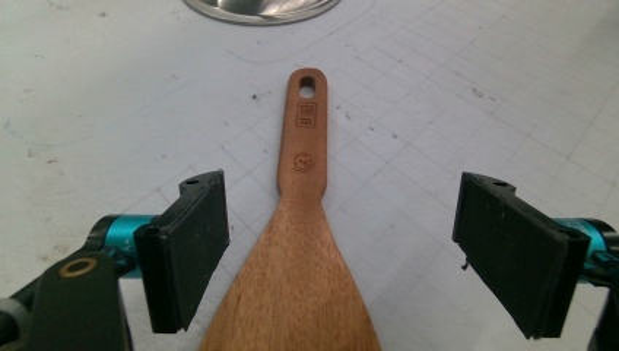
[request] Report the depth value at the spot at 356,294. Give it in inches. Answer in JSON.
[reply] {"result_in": 5.1}
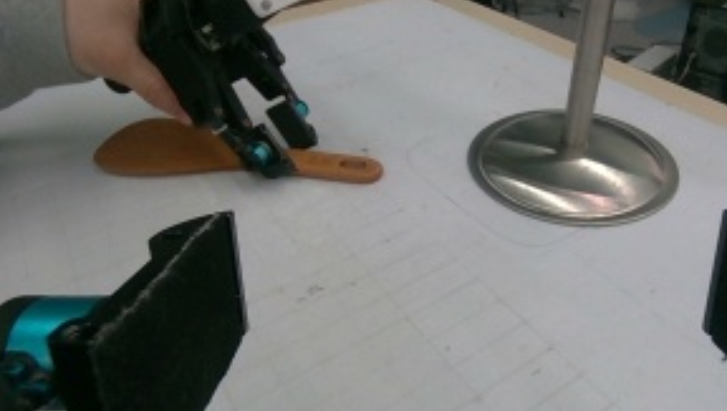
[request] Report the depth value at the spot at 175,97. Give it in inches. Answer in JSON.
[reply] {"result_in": 14.5}
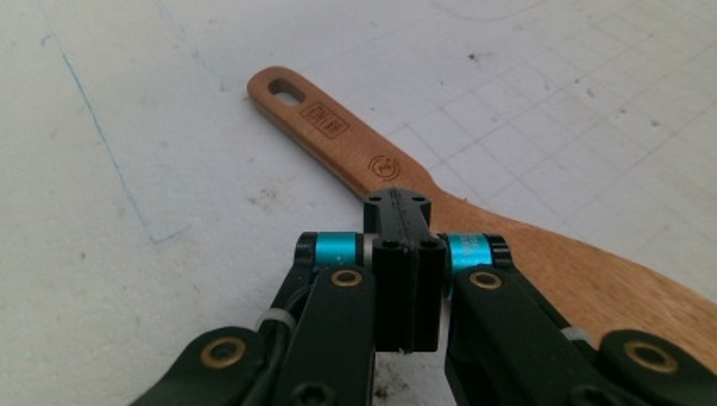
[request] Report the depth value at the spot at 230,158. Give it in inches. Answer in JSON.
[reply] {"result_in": 5.9}
